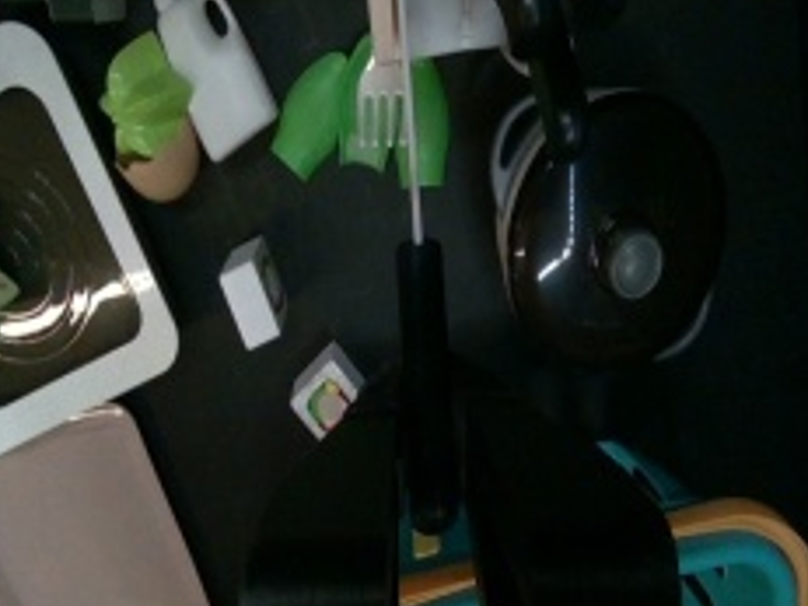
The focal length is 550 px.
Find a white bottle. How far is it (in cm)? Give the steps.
Location: (232, 103)
Endpoints: (186, 76), (251, 50)
Apparent size = √((251 - 186)² + (76 - 50)²) = 70 px
Real size ≈ 3.4 cm
Distance from the camera = focal length × real size / apparent size = 550 × 3.4 / 70 = 26.7 cm
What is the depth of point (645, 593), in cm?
7.2
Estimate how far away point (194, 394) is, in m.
0.356
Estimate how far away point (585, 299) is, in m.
0.280
